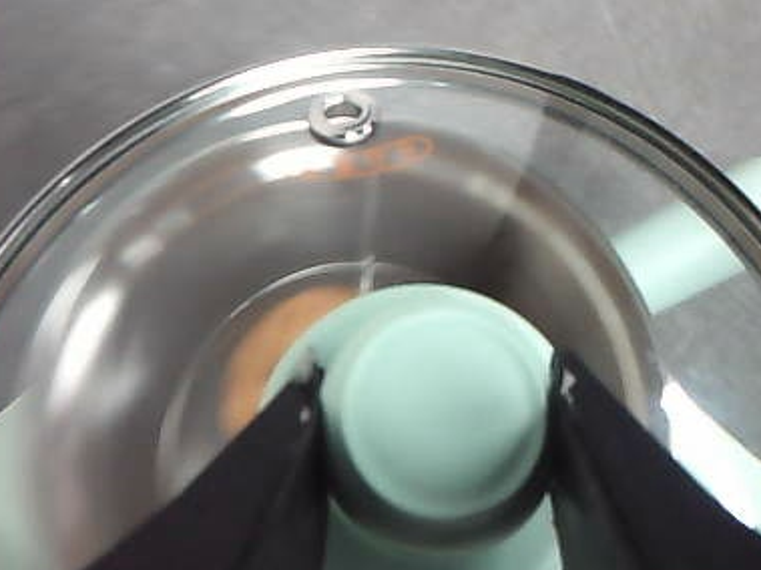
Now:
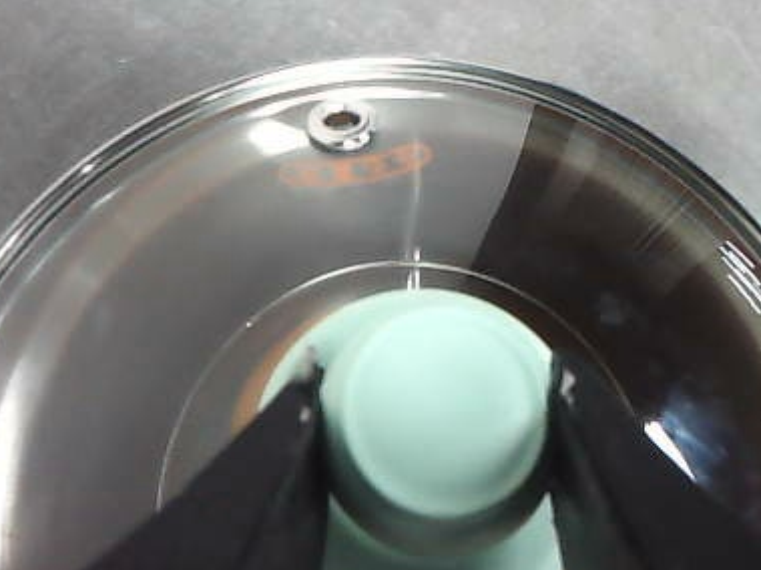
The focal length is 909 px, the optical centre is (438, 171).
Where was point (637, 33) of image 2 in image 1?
hidden
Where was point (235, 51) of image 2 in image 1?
hidden
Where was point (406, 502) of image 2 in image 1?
moved
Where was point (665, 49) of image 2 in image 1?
hidden
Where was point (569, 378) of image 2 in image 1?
on the gripper
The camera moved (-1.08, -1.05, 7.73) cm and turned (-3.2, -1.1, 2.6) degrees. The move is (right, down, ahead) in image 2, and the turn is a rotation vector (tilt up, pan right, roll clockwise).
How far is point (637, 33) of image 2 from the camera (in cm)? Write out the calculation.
Same point in image 1: hidden, so can't triangulate
Estimated depth: about 36.4 cm
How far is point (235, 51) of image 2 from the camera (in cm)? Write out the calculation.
Same point in image 1: hidden, so can't triangulate
Estimated depth: about 34.5 cm
